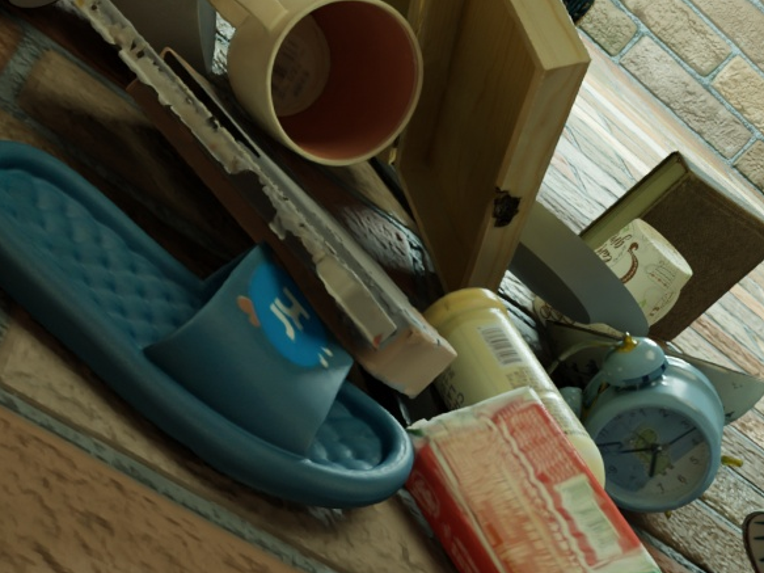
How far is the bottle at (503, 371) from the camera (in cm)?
62.1
